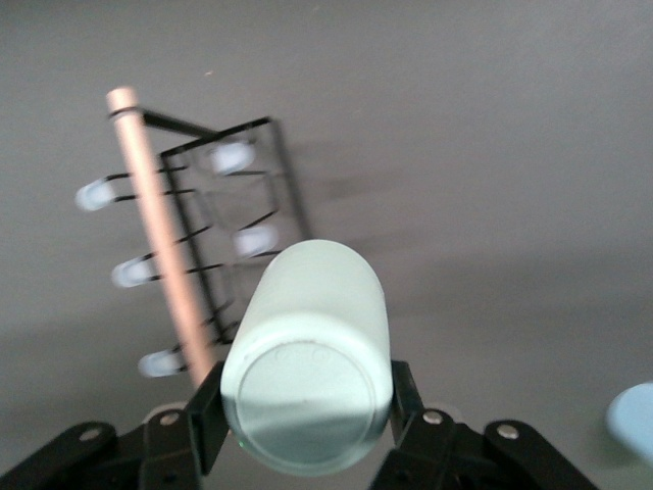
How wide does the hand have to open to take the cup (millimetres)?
54 mm
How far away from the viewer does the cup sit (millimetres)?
120 mm
